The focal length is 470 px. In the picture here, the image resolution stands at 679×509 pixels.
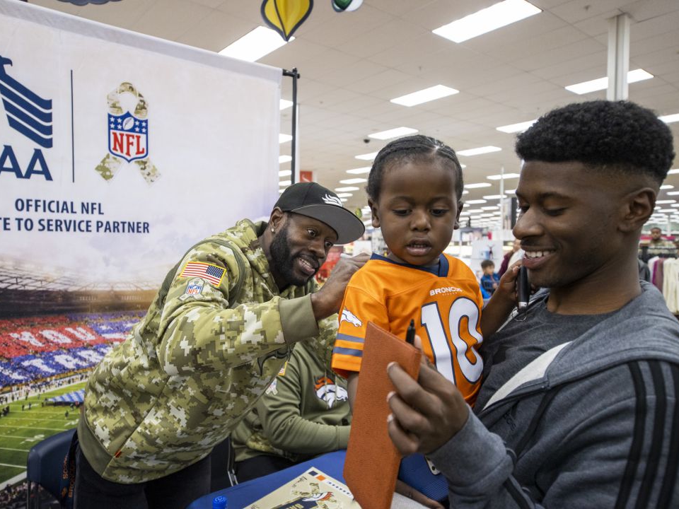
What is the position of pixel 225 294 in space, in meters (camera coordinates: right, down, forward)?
(-0.36, 0.13, 1.47)

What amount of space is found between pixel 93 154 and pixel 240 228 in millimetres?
889

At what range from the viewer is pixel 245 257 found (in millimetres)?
1640

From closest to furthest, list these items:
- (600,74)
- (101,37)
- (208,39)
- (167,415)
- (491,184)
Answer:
(167,415) → (101,37) → (208,39) → (600,74) → (491,184)

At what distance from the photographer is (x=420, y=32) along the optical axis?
5.72 meters

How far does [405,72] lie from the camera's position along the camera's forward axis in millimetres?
7055

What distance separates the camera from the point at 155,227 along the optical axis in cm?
233

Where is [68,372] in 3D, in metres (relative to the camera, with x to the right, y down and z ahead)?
(-1.28, 0.56, 2.15)

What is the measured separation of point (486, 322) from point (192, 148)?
179cm

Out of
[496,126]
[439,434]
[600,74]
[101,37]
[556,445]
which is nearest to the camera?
[439,434]

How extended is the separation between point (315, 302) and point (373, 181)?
397mm

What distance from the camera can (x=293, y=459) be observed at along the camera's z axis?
2216mm

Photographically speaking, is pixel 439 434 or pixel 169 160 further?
pixel 169 160

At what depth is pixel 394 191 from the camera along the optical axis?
126 centimetres

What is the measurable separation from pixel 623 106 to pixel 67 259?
7.04 feet

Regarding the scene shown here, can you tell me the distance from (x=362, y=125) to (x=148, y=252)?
27.5ft

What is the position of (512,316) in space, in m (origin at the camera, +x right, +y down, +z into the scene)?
(0.43, 0.15, 1.20)

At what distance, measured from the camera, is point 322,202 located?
1679 mm

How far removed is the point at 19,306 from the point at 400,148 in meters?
1.80

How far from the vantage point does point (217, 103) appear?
248cm

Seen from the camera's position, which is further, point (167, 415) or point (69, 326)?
point (69, 326)

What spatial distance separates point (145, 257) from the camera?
2.31 m
